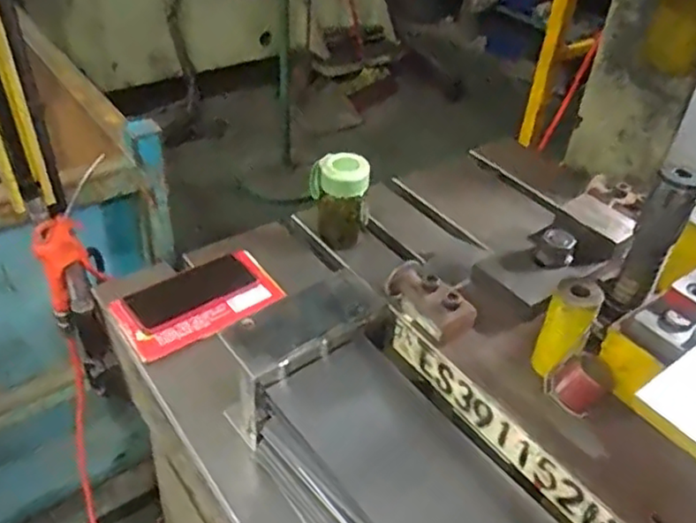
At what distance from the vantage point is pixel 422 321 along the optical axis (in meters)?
0.64

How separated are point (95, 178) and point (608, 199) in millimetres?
772

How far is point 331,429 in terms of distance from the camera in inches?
23.84

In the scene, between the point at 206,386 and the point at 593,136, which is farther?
the point at 593,136

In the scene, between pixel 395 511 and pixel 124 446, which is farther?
pixel 124 446

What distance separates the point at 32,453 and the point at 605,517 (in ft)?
4.17

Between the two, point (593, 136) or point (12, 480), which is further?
point (12, 480)

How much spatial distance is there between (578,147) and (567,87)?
0.23 metres

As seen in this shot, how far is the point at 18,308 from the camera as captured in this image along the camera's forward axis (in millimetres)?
1241

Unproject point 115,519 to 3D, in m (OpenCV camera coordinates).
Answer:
(-0.601, 0.667, 1.688)

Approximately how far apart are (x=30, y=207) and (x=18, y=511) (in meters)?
0.89

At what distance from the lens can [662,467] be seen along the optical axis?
0.53m

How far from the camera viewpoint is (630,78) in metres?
1.03

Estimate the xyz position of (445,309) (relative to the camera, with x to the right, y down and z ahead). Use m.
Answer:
(0.093, 0.046, 0.625)

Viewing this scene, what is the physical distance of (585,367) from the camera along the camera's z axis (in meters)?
0.57

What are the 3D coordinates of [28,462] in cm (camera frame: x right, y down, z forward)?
(-68.9, 43.4, 141.2)

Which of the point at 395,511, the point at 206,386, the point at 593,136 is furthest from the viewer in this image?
the point at 593,136

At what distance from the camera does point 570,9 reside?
122.7cm

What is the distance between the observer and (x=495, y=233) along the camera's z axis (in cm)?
109.5

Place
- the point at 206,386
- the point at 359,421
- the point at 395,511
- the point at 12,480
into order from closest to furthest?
the point at 395,511 < the point at 359,421 < the point at 206,386 < the point at 12,480

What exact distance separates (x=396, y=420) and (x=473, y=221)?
0.56 meters

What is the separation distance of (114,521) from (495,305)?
1386mm

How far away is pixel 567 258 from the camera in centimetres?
70.3
